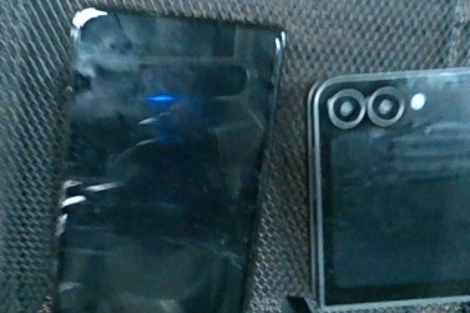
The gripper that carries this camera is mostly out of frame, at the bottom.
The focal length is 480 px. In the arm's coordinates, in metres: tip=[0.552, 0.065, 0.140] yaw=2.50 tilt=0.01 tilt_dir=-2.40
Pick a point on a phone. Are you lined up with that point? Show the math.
Phone: pixel (415, 152)
Spot straight below the gripper: (145, 298)
Gap right in the image ≈ 0.092 m
Gap up in the image ≈ 0.052 m
Image right, in the arm's axes = (cos(yaw), sin(yaw)) = (cos(2.50), sin(2.50)) = (-0.801, 0.598)
Image up, in the arm's axes = (-sin(yaw), cos(yaw)) = (-0.598, -0.801)
Move = gap right * image right + gap up * image up = 0.092 * (-0.801, 0.598) + 0.052 * (-0.598, -0.801) = (-0.105, 0.013) m
New position = tip + move = (0.552, 0.065) + (-0.105, 0.013) = (0.447, 0.078) m
Distance to move = sqrt((-0.105)^2 + 0.013^2) = 0.106 m
Lined up (within 0.02 m)? 0.106 >= 0.02, so no
